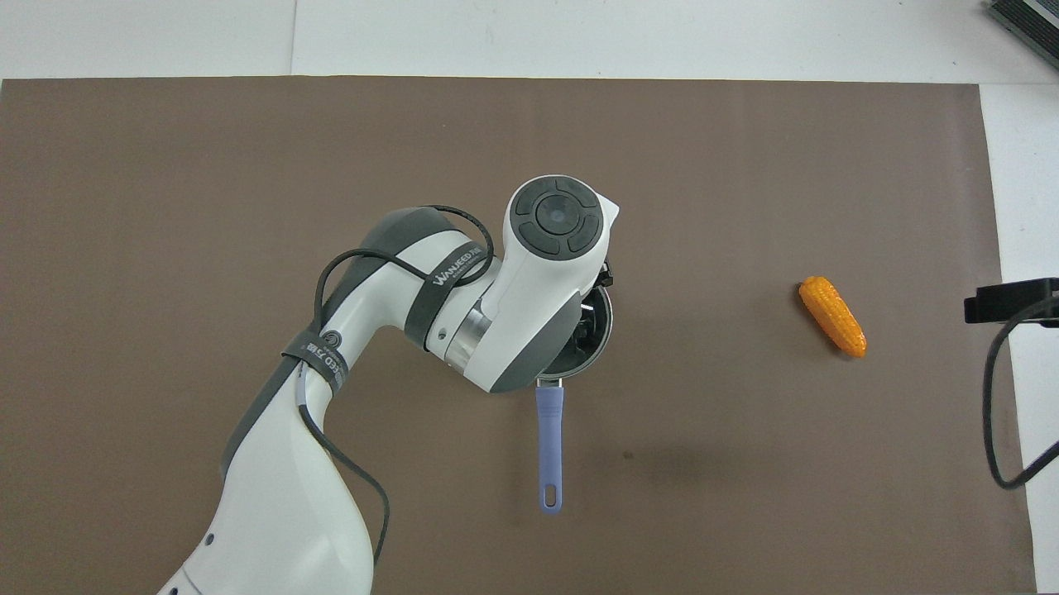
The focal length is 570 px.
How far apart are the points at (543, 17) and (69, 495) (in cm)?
103.8
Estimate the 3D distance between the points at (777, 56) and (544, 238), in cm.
76.2
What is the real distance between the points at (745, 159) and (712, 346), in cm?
30.9
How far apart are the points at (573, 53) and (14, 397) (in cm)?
101.5
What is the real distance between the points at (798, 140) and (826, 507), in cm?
57.7
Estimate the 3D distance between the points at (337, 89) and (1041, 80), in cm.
115.6
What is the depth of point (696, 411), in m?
0.859
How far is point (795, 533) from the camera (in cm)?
83.9
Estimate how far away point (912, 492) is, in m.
0.849
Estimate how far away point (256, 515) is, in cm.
34.8
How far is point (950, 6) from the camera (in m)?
0.968
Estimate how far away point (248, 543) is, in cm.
33.8
